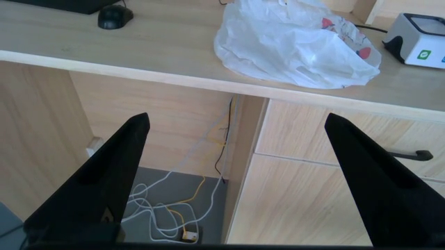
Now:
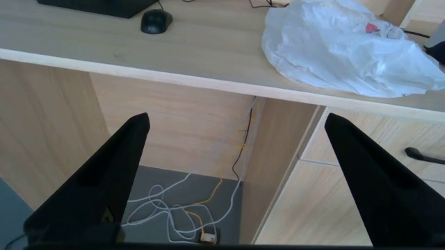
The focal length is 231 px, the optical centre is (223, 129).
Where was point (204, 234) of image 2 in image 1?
[186, 232]
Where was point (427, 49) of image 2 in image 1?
[385, 44]
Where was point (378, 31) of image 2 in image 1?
[333, 26]
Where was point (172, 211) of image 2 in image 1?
[155, 209]
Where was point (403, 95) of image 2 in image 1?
[343, 86]
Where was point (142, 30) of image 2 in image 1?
[99, 25]
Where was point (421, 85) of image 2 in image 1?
[347, 74]
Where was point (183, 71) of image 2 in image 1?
[126, 63]
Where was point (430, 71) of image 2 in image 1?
[354, 61]
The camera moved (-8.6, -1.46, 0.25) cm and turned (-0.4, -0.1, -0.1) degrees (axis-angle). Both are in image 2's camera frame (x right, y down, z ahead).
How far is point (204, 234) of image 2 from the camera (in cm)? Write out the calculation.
In image 1: (186, 232)
Lens distortion: small
Corrected for the turn = (186, 232) rotated by (0.4, 0.1, 0.1) degrees = (186, 230)
Shift in x = 186 - 204 = -18 px
Pixels from centre = 186 - 223 = -37 px
Depth = (focal length * move right - pixels from centre * move ahead) / shift = (231 * (-8.6) - (-37) * 0.25) / (-18) = (-1986.6 - (-9.25)) / (-18) = -1977.35 / (-18) = 109.9 cm
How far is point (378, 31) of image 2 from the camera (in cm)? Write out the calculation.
In image 1: (333, 26)
Lens distortion: small
Corrected for the turn = (333, 26) rotated by (0.4, 0.1, 0.1) degrees = (334, 24)
Shift in x = 334 - 378 = -44 px
Pixels from centre = 334 - 223 = 111 px
Depth = (focal length * move right - pixels from centre * move ahead) / shift = (231 * (-8.6) - 111 * 0.25) / (-44) = (-1986.6 - 27.75) / (-44) = -2014.35 / (-44) = 45.8 cm
